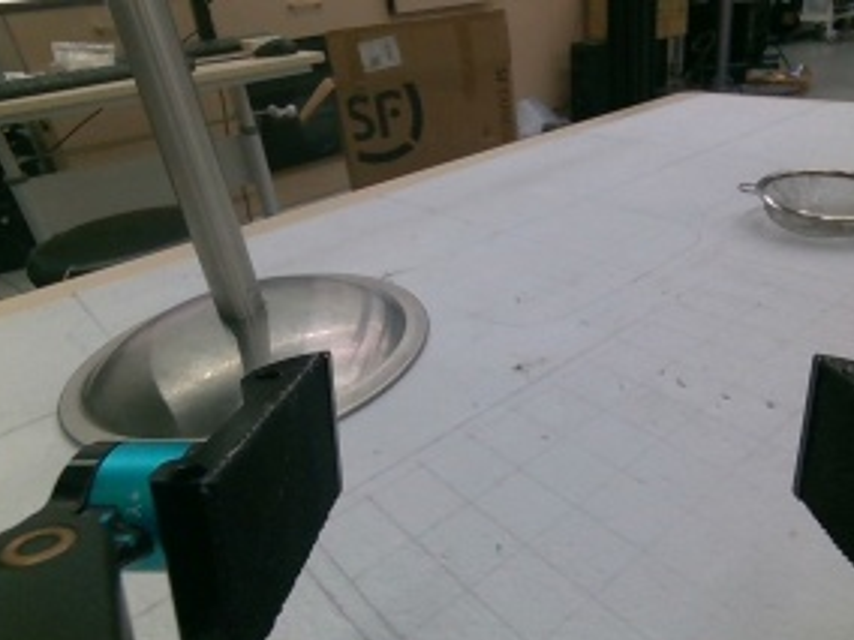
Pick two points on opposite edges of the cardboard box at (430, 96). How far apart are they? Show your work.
Physical size: about 49.9 cm
Edges: (341, 110), (510, 84)
Size in the image = sqrt((510 - 341)^2 + (110 - 84)^2) = 171 px
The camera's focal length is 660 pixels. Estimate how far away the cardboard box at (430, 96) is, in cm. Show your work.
Depth = focal length * physical size / size in the image = 660 * 49.9 / 171 = 192.6 cm
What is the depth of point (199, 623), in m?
0.068
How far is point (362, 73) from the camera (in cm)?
178.9
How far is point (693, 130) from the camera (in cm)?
55.2
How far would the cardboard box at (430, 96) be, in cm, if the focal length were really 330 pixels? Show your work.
Depth = focal length * physical size / size in the image = 330 * 49.9 / 171 = 96.3 cm
